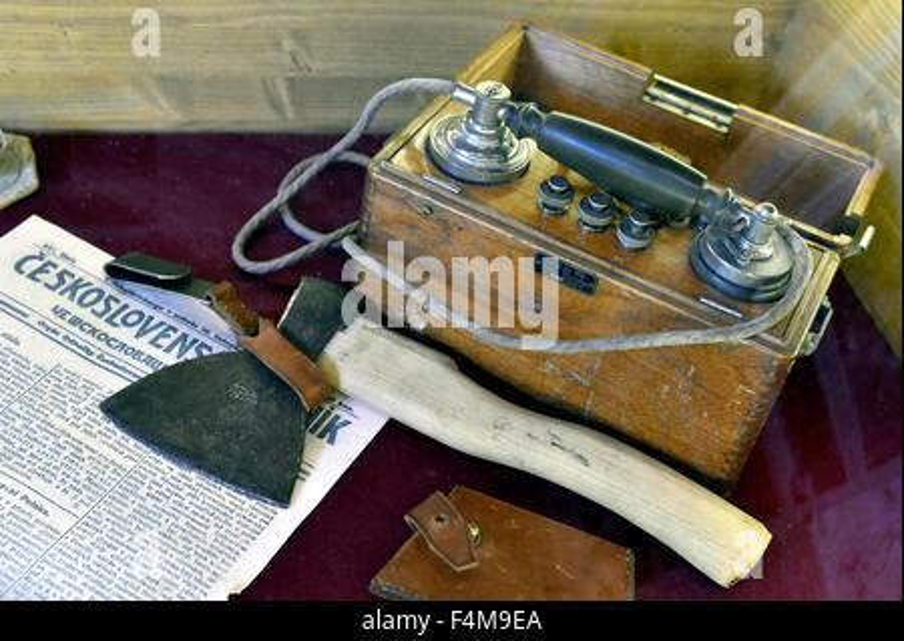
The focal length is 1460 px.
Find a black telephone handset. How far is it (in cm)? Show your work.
Pixel: (625, 177)
Opposite edges: (453, 97), (790, 262)
Apparent size = sqrt((790 - 453)^2 + (262 - 97)^2) = 375 px
Physical size: about 21.4 cm
Distance from the camera = focal length * physical size / apparent size = 1460 * 21.4 / 375 = 83.3 cm
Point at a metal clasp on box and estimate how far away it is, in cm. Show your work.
Pixel: (816, 328)
Opposite edges: (804, 354), (828, 300)
Apparent size = sqrt((828 - 804)^2 + (354 - 300)^2) = 59 px
Physical size: about 3.5 cm
Distance from the camera = focal length * physical size / apparent size = 1460 * 3.5 / 59 = 86.6 cm
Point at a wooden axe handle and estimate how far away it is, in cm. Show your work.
Pixel: (541, 447)
Opposite edges: (328, 346), (762, 551)
Apparent size = sqrt((762 - 328)^2 + (551 - 346)^2) = 480 px
Physical size: about 28.6 cm
Distance from the camera = focal length * physical size / apparent size = 1460 * 28.6 / 480 = 87.0 cm
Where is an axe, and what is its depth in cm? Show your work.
Pixel: (420, 410)
Opposite edges: (119, 392), (770, 537)
Apparent size = sqrt((770 - 119)^2 + (537 - 392)^2) = 667 px
Physical size: about 40.0 cm
Distance from the camera = focal length * physical size / apparent size = 1460 * 40.0 / 667 = 87.6 cm
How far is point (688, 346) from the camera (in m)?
0.834
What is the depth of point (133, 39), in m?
1.014
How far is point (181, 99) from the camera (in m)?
1.064
